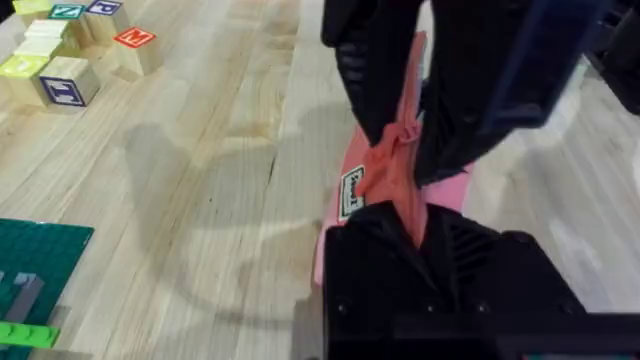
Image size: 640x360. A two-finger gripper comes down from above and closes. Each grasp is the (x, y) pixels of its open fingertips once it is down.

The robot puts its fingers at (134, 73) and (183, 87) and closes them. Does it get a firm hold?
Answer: No

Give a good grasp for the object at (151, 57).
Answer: [[110, 67], [170, 53]]

